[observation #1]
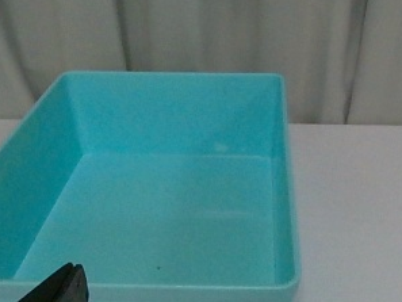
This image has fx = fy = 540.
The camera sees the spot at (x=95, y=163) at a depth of 0.62 metres.
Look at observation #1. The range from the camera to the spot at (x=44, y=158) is 0.54 metres.
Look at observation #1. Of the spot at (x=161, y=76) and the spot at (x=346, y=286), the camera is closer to the spot at (x=346, y=286).
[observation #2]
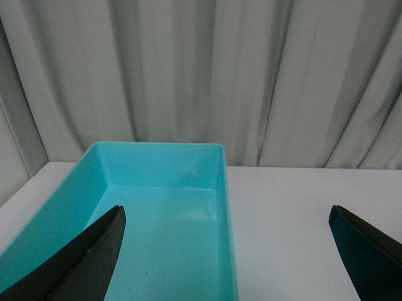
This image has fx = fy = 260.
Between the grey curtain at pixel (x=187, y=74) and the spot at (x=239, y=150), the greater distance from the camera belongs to the spot at (x=239, y=150).
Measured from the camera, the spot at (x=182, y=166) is 0.48 metres away.
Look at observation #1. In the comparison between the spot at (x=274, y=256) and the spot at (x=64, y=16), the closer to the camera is the spot at (x=274, y=256).
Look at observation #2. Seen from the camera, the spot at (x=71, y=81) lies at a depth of 0.49 metres.
